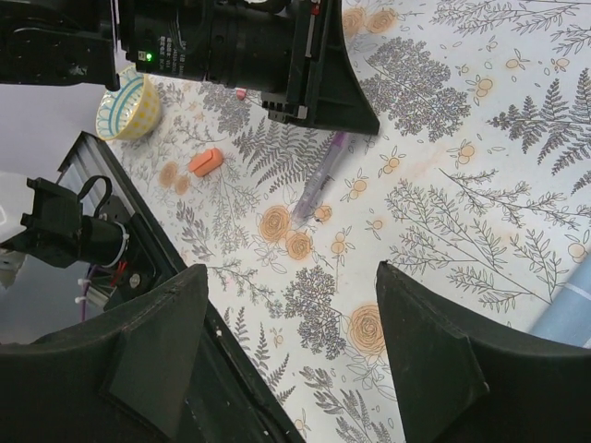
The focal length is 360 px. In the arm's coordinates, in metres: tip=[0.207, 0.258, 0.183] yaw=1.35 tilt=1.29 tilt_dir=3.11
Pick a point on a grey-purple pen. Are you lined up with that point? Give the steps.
Grey-purple pen: at (337, 147)
Spot straight below the gripper: (412, 315)
Error right in the image ≈ -0.052 m
Error up in the image ≈ 0.163 m
Image right, in the arm's axes = (cos(yaw), sin(yaw)) = (cos(1.35), sin(1.35)) = (0.219, 0.976)
Image up, in the arm's axes = (-sin(yaw), cos(yaw)) = (-0.976, 0.219)
Move = error right × image right + error up × image up = -0.052 × (0.219, 0.976) + 0.163 × (-0.976, 0.219) = (-0.170, -0.015) m
Target = tip + move = (0.207, 0.258) + (-0.170, -0.015) = (0.037, 0.243) m
Distance to move = √((-0.170)² + (-0.015)²) = 0.171 m
Lined up (within 0.02 m)? 0.171 ≥ 0.02, so no
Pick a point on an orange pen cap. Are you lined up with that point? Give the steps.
Orange pen cap: at (208, 161)
Spot straight below the gripper: (412, 315)
Error right in the image ≈ -0.220 m
Error up in the image ≈ 0.196 m
Image right, in the arm's axes = (cos(yaw), sin(yaw)) = (cos(1.35), sin(1.35)) = (0.219, 0.976)
Image up, in the arm's axes = (-sin(yaw), cos(yaw)) = (-0.976, 0.219)
Move = error right × image right + error up × image up = -0.220 × (0.219, 0.976) + 0.196 × (-0.976, 0.219) = (-0.239, -0.172) m
Target = tip + move = (0.207, 0.258) + (-0.239, -0.172) = (-0.032, 0.086) m
Distance to move = √((-0.239)² + (-0.172)²) = 0.294 m
Lined up (within 0.02 m)? 0.294 ≥ 0.02, so no
